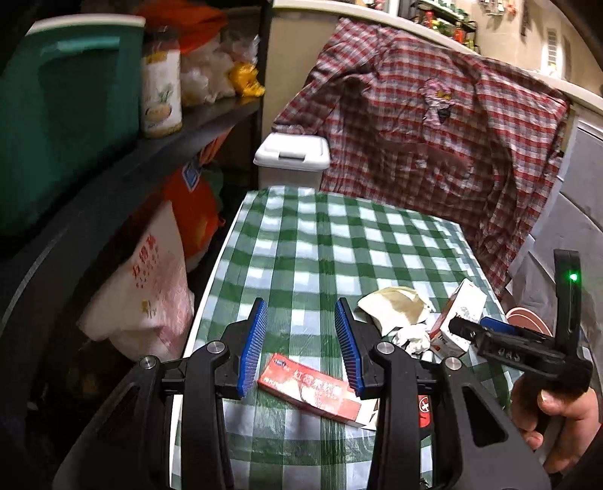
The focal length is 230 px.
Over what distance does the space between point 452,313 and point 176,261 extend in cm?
42.7

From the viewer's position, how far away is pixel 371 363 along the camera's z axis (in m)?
0.071

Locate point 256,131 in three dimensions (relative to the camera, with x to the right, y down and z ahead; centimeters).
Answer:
(-15.3, -37.8, 69.4)

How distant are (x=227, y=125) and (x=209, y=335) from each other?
37.9 centimetres

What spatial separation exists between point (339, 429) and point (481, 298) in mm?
255

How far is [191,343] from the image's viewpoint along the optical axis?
0.676ft

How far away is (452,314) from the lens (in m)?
0.227

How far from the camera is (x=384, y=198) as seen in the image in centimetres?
78.3

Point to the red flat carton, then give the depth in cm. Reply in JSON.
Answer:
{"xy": [313, 392], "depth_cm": 16.9}

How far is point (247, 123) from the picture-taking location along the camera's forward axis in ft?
2.178

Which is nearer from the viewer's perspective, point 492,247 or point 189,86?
point 189,86

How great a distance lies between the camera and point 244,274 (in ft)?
0.950

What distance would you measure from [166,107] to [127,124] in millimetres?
64

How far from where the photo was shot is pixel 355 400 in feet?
0.543

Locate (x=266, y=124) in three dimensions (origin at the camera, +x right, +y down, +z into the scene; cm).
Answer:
(-12.0, -40.2, 69.4)

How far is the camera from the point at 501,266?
51.8cm

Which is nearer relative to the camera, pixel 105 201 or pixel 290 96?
pixel 105 201

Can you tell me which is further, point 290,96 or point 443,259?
point 290,96
